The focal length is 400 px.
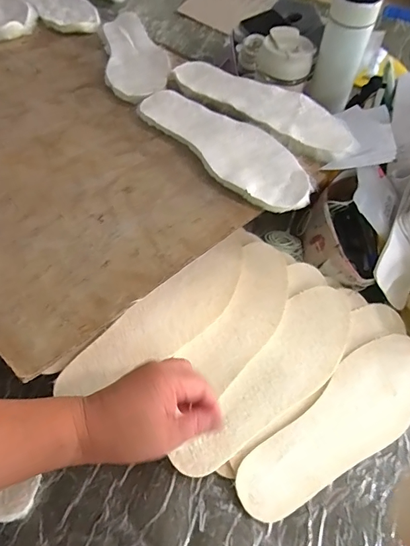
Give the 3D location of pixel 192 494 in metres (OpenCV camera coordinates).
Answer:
(-0.012, 0.221, 0.401)

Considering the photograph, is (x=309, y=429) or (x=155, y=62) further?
(x=155, y=62)

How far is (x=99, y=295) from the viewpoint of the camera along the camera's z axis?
372 millimetres

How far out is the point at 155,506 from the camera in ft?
1.283

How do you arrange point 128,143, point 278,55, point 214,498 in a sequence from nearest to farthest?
1. point 214,498
2. point 128,143
3. point 278,55

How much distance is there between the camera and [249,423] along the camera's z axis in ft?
1.387

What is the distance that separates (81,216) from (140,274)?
0.108m

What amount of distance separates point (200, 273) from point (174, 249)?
0.229 ft

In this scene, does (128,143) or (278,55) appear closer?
(128,143)

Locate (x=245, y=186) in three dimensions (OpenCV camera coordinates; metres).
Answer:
(0.044, -0.095, 0.445)

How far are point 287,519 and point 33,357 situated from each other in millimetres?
289

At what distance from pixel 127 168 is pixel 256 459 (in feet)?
1.179

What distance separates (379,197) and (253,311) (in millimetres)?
233

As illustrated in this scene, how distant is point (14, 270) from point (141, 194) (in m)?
0.158

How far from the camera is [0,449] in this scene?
11.46 inches

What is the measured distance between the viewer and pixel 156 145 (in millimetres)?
523

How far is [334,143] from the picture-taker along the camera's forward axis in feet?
1.633

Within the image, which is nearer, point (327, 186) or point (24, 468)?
point (24, 468)

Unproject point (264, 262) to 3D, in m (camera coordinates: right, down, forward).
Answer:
(0.074, -0.014, 0.501)

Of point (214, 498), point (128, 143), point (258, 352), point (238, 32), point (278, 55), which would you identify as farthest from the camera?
point (238, 32)

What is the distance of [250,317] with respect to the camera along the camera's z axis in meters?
0.465

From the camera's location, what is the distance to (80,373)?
41.3 centimetres

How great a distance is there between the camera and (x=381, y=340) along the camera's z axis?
1.593ft
